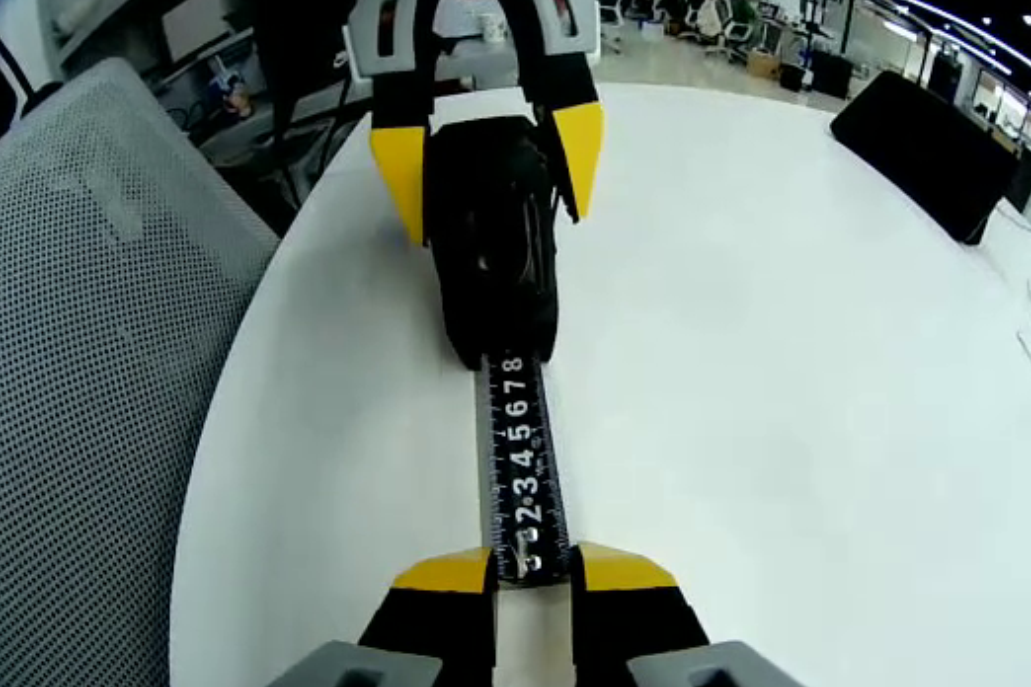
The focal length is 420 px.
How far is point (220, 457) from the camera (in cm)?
15.1
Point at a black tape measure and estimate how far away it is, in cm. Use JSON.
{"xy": [526, 498], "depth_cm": 13.0}
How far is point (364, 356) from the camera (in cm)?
18.3
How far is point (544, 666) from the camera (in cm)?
10.1
